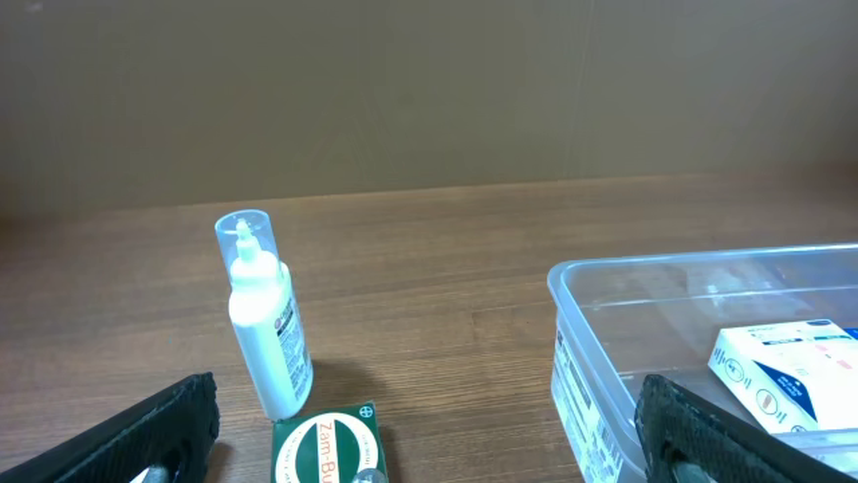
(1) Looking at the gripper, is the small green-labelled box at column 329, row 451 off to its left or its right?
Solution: left
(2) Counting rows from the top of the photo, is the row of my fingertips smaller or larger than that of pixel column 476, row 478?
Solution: smaller
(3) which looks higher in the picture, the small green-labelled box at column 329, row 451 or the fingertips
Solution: the fingertips
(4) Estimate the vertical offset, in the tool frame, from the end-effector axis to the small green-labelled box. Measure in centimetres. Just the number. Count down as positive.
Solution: +13.8
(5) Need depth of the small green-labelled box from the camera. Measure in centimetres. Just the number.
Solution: 24.1
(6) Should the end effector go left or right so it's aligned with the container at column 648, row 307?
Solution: right
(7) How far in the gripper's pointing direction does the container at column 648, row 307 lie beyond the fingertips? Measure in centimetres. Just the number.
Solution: 17.1
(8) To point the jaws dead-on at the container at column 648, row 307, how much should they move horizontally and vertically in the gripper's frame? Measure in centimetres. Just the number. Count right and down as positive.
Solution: [+14.6, +9.5]
